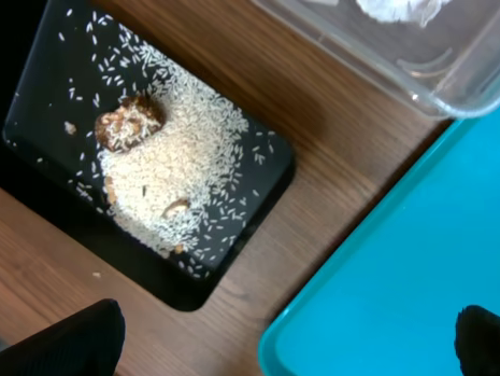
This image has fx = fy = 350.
Operator: What distance is the small brown food scrap located at (126, 125) from the robot's fingertips?
Robot: Estimated at 25.4 cm.
Operator: Looking down the gripper's axis, how far ahead of the tips is the black tray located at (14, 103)?
Robot: 26.4 cm forward.
Operator: In the wrist camera image, what side-to-side and up-down translation aligns the tool tip with the black tray?
Robot: It needs 26.5 cm to the left and 0.5 cm up.
